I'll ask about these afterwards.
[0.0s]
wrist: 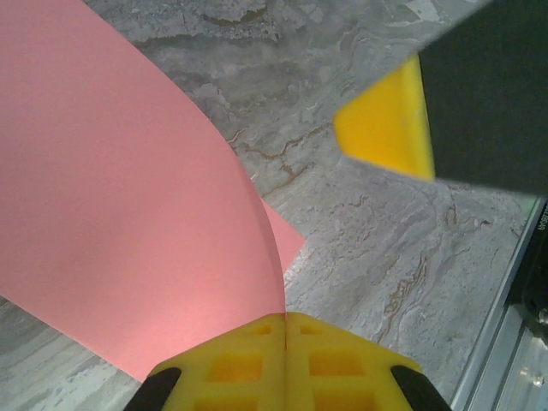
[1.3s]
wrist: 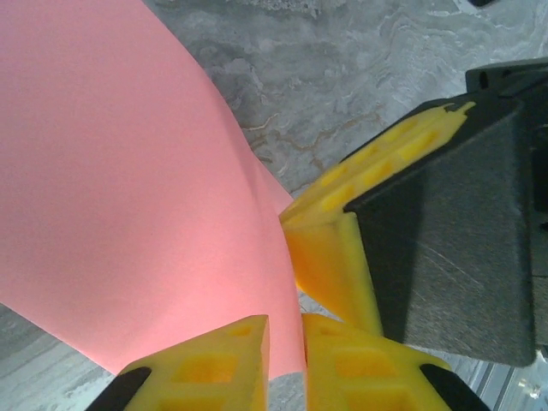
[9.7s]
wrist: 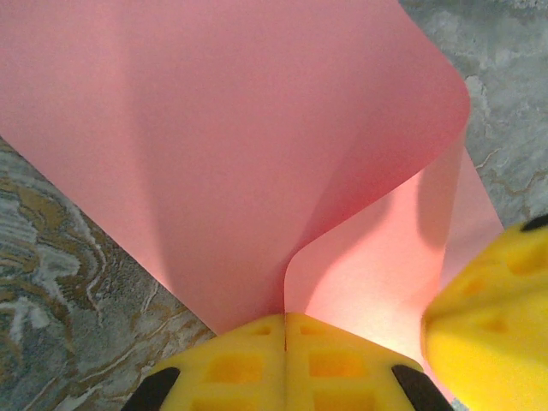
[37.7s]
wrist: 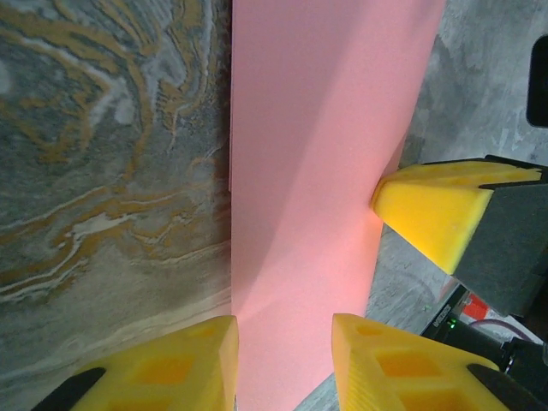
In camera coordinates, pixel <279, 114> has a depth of 8.7 cm.
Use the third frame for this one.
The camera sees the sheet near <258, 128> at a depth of 8.4 cm.
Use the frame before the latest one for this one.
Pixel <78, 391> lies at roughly 7.5 cm from the camera.
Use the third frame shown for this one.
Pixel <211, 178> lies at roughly 8.1 cm from the camera.
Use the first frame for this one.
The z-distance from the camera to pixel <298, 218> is 18.6 cm.
